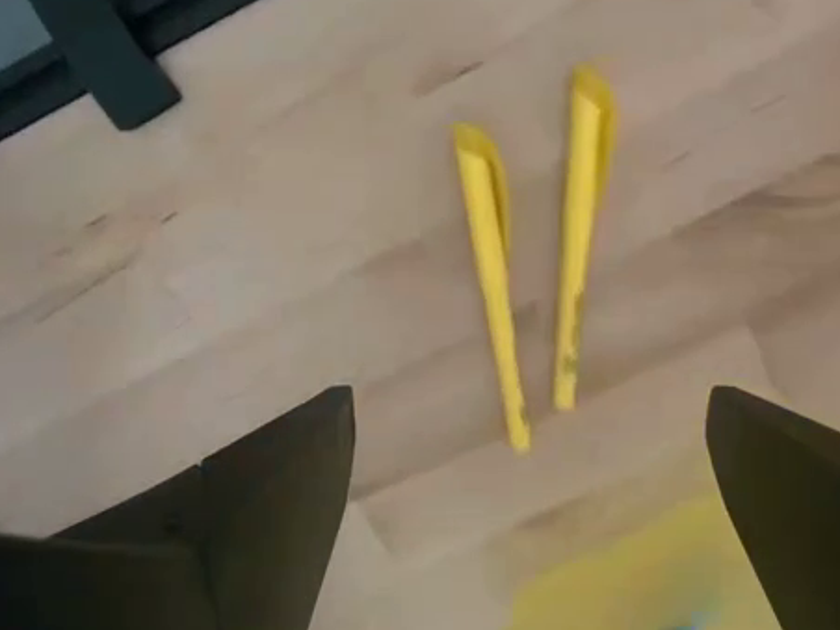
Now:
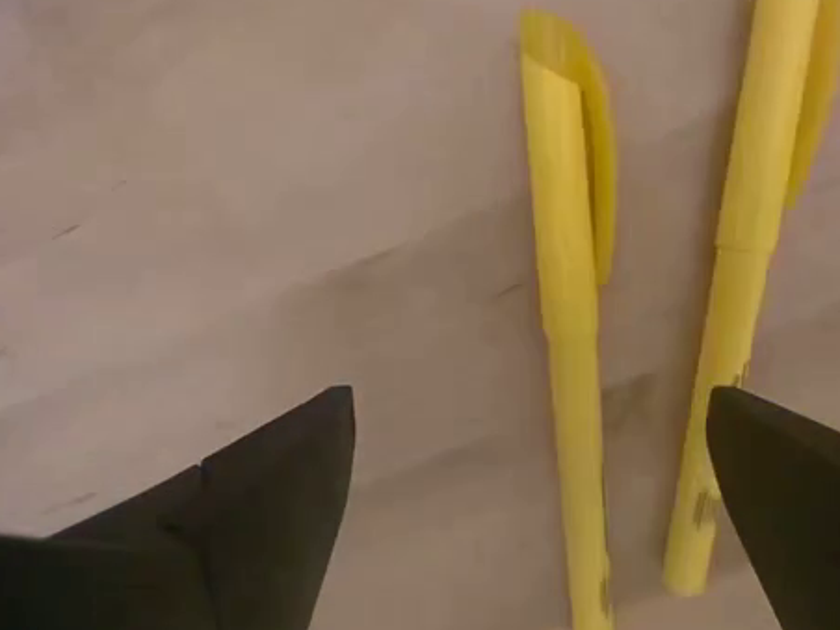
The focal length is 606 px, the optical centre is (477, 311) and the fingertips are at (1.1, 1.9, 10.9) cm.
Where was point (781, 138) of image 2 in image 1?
[587, 183]
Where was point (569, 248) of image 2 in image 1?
[488, 247]
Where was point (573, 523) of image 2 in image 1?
[503, 379]
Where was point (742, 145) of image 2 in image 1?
[570, 185]
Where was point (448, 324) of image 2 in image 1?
[430, 285]
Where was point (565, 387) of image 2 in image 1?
[493, 311]
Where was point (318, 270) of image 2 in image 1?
[359, 261]
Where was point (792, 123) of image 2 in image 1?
[592, 175]
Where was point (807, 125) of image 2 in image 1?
[600, 174]
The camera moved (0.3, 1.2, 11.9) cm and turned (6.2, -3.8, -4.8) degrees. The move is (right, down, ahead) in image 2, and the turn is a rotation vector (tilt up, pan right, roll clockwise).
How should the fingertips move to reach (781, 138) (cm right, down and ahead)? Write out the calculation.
In image 1: (587, 183)
Lens distortion: small
Without the rotation = (587, 183) rotated by (-6.2, 3.8, 4.8) degrees = (635, 260)
Disparity in x = 635 - 781 = -146 px
Pixels from centre = 635 - 477 = 158 px
Depth = (focal length * move right - pixels from centre * move ahead) / disparity = (606 * 0.3 - 158 * 11.9) / (-146) = (181.8 - 1880.2) / (-146) = -1698.4 / (-146) = 11.6 cm
Right of the camera = (x - centre x) * depth / focal length = (781 - 477) * 11.6 / 606 = 5.8 cm
Down from the camera = (y - centre y) * depth / focal length = (138 - 311) * 11.6 / 606 = -3.3 cm
From the fingertips = (right, down, depth) - fingertips = (5.8, -3.3, 11.6) - (1.1, 1.9, 10.9) = (4.7, -5.2, 0.7) cm
If I closed now, would that point be between the fingertips? no
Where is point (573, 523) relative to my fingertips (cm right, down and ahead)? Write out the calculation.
In image 1: (503, 379)
Lens distortion: small
Without the rotation = (503, 379) rotated by (-6.2, 3.8, 4.8) degrees = (536, 451)
Disparity in y = 451 - 523 = -72 px
Pixels from centre = 451 - 311 = 140 px
Depth = (focal length * move down - pixels from centre * move ahead) / disparity = (606 * 1.2 - 140 * 11.9) / (-72) = (727.2 - 1666) / (-72) = -938.8 / (-72) = 13.0 cm
Right of the camera = (x - centre x) * depth / focal length = (573 - 477) * 13.0 / 606 = 2.1 cm
Down from the camera = (y - centre y) * depth / focal length = (523 - 311) * 13.0 / 606 = 4.5 cm
From the fingertips = (right, down, depth) - fingertips = (2.1, 4.5, 13.0) - (1.1, 1.9, 10.9) = (1.0, 2.6, 2.1) cm
If I closed now, would that point be between the fingertips? no
